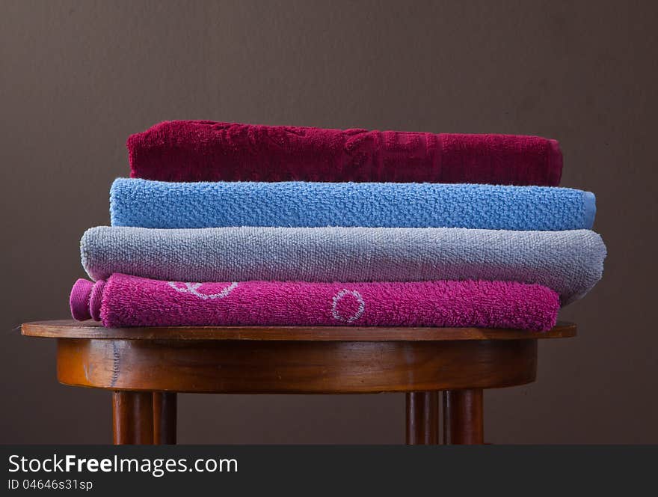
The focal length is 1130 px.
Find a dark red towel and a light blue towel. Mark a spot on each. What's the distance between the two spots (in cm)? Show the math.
Dark red towel: pixel (336, 156), depth ≈ 87.9 cm
Light blue towel: pixel (349, 204), depth ≈ 85.1 cm
Difference in the image plane ≈ 3.9 cm
Depth difference = 87.9 − 85.1 = 2.8 cm
Distance = √(difference in the image plane² + depth difference²) = √(3.9² + 2.8²) = 4.8 cm
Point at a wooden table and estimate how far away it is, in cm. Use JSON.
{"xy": [294, 369], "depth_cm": 77.1}
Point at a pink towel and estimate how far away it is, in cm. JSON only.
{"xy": [317, 303], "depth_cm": 79.1}
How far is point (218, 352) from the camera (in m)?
0.773
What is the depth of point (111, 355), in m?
0.799
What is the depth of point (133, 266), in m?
0.814
